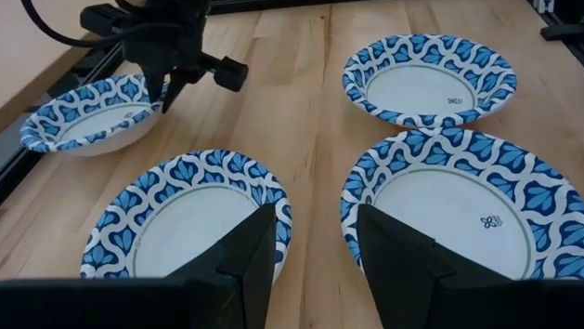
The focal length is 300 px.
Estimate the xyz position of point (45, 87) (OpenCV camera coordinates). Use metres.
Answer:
(-0.429, -0.133, 0.523)

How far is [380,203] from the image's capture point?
28.4cm

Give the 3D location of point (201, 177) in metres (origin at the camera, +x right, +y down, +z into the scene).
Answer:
(-0.097, 0.014, 0.326)

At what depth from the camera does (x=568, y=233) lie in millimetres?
219

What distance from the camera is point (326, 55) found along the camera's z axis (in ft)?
1.602

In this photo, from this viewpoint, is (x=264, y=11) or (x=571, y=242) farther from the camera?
(x=264, y=11)

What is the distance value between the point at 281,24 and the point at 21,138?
0.446 metres

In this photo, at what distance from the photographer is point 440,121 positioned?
294 millimetres

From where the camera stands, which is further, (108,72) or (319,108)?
(108,72)

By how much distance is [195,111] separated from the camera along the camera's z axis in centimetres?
44.0

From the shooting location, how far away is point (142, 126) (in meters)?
0.373

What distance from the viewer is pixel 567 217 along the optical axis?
22.3 centimetres

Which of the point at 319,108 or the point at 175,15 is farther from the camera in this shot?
the point at 319,108

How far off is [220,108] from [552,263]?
402 millimetres

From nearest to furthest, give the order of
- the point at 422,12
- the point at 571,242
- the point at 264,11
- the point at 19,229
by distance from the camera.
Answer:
the point at 571,242 → the point at 19,229 → the point at 422,12 → the point at 264,11

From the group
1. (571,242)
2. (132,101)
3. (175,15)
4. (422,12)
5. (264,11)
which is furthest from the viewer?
(264,11)

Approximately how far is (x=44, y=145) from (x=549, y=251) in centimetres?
50.1

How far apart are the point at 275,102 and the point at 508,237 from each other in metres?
0.311

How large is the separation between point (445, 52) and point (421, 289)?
0.414 m

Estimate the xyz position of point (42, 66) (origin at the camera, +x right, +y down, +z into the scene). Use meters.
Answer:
(-0.442, -0.173, 0.534)

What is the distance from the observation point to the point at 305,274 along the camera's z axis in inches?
10.39

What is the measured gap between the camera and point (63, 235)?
33.1cm

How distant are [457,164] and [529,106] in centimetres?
15.0
